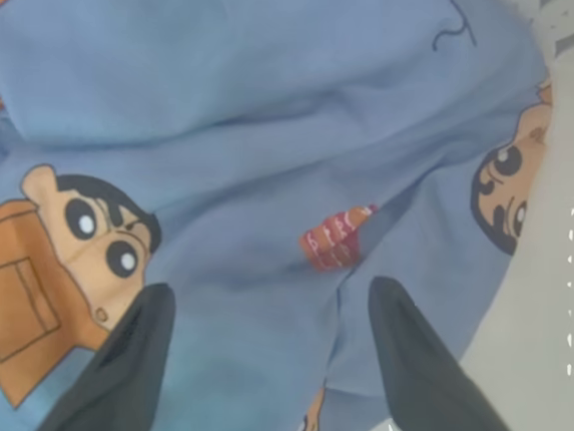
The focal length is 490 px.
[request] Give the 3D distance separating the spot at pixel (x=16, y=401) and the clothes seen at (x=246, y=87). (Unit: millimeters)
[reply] Approx. 82 mm.
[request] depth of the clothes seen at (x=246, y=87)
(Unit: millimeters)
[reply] Approx. 98 mm.
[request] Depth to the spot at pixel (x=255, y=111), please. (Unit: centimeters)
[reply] Approx. 10.3 cm.
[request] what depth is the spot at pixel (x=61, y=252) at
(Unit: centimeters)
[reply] Approx. 10.5 cm.
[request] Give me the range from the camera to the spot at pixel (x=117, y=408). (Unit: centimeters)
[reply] Approx. 7.3 cm.
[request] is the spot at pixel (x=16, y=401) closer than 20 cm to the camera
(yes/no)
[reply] Yes.
